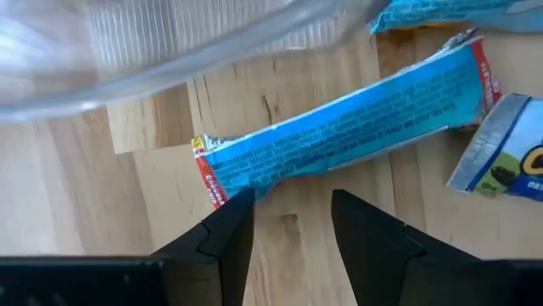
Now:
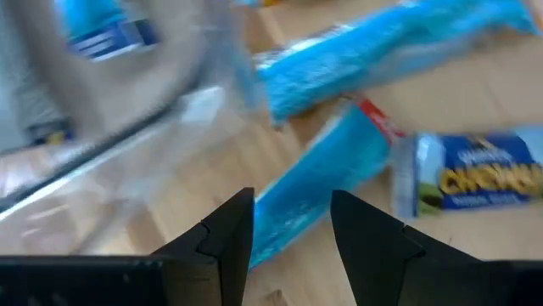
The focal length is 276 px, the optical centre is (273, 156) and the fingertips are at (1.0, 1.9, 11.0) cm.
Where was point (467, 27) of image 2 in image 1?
out of view
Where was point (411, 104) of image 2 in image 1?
[520, 69]
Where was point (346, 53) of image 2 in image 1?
out of view
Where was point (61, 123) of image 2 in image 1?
out of view
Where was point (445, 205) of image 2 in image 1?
[515, 185]
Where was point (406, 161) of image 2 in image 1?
[499, 126]
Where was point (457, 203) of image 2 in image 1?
[533, 187]
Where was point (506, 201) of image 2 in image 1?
out of view
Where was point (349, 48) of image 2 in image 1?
out of view
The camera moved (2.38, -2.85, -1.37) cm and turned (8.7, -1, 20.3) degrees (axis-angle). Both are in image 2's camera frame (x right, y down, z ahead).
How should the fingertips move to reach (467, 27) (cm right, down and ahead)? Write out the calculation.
Match in image 1: out of view, so can't triangulate
Depth by eye ≈ 11.6 cm
Right of the camera ≈ 8.3 cm
Down from the camera ≈ -5.5 cm
From the fingertips = (right, down, depth) - fingertips = (8.3, -5.5, 11.6) - (1.0, 1.9, 11.0) = (7.3, -7.4, 0.6) cm
Between the fingers? no
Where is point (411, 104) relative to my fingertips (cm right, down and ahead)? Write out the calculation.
Match in image 1: (520, 69)
Lens distortion: small
Corrected for the turn = (520, 69) rotated by (-8.7, 1, -20.3) degrees = (478, 35)
Shift in y = 35 - 104 = -69 px
Pixels from centre = 35 - 156 = -121 px
Depth = (focal length · move down - pixels from centre · move ahead) / shift = (276 · (-2.85) - (-121) · (-1.37)) / (-69) = (-786.6 - 165.77) / (-69) = -952.37 / (-69) = 13.8 cm
Right of the camera = (x - centre x) · depth / focal length = (411 - 273) · 13.8 / 276 = 6.9 cm
Down from the camera = (y - centre y) · depth / focal length = (104 - 156) · 13.8 / 276 = -2.6 cm
From the fingertips = (right, down, depth) - fingertips = (6.9, -2.6, 13.8) - (1.0, 1.9, 11.0) = (5.9, -4.5, 2.8) cm
Between the fingers? no
